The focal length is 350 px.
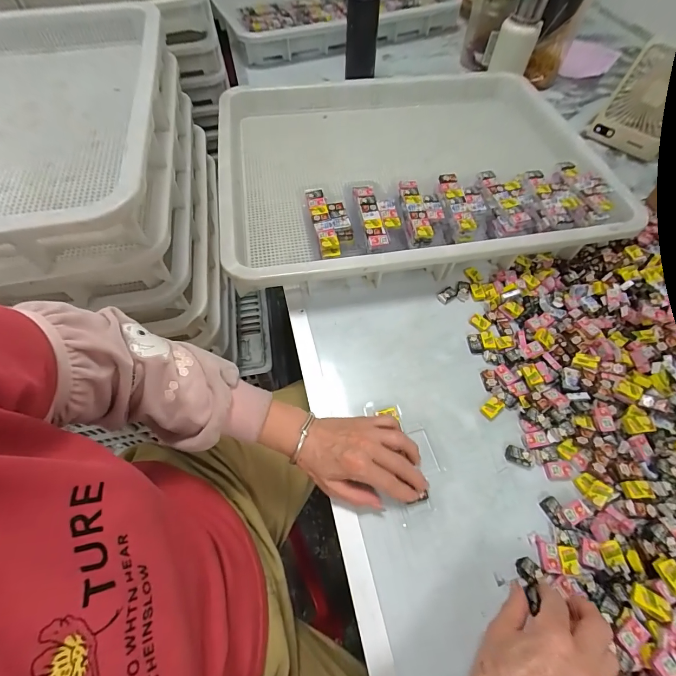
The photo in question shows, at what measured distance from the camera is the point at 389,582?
0.35 meters

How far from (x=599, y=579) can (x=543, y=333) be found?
27.2 centimetres

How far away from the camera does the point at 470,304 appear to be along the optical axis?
0.52 m

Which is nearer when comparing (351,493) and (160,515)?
(160,515)

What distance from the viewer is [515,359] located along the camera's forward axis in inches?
18.00

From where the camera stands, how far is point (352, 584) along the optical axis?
1.149ft

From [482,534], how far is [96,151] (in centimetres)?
62.7

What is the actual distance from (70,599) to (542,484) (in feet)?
1.39

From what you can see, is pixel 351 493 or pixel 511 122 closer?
pixel 351 493

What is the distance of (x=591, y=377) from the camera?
0.42m

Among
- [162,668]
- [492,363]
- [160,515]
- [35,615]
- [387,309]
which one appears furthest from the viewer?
[387,309]

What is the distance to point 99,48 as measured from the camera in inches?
21.41

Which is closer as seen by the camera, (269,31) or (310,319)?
(310,319)

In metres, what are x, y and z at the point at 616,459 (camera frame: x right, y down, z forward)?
(0.312, 0.136, 0.393)

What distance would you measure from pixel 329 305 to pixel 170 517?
332 millimetres

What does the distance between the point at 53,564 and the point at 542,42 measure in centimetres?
119.3

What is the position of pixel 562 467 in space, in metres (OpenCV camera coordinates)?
(0.254, 0.147, 0.397)

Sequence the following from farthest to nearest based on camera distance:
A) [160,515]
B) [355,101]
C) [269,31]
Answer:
[269,31] → [355,101] → [160,515]

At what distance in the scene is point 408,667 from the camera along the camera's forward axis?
310 mm

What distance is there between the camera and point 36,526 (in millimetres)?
182

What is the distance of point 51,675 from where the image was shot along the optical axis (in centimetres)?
16.2

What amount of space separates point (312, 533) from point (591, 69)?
138.7 centimetres

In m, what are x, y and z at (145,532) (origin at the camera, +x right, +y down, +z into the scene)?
(-0.130, 0.132, 0.237)
